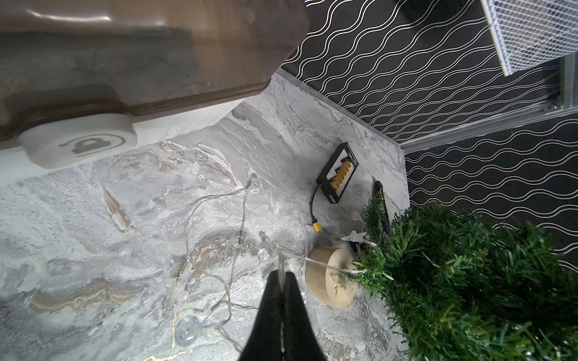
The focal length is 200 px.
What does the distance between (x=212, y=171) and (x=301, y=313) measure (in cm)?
26.9

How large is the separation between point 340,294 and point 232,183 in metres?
0.26

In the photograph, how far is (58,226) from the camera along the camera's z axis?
0.660 feet

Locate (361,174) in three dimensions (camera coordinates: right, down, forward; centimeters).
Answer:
(21.5, 0.9, 56.8)

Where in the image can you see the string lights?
(187, 331)

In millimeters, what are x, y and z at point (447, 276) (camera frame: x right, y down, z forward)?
(170, 103, 211)

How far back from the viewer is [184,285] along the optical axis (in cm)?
25.9

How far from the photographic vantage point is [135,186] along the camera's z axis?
24.5cm

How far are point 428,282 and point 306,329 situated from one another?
0.819 feet

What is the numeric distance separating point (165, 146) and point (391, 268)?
1.105 feet

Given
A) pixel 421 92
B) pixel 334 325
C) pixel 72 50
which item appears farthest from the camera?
pixel 421 92

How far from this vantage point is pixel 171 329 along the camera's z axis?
0.24 metres

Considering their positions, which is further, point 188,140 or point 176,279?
point 188,140

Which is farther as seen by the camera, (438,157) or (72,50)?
(438,157)

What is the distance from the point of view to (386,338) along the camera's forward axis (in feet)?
1.65

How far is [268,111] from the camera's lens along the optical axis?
0.40 meters

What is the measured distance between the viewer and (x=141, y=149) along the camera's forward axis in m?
0.26

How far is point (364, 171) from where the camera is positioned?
0.58 m
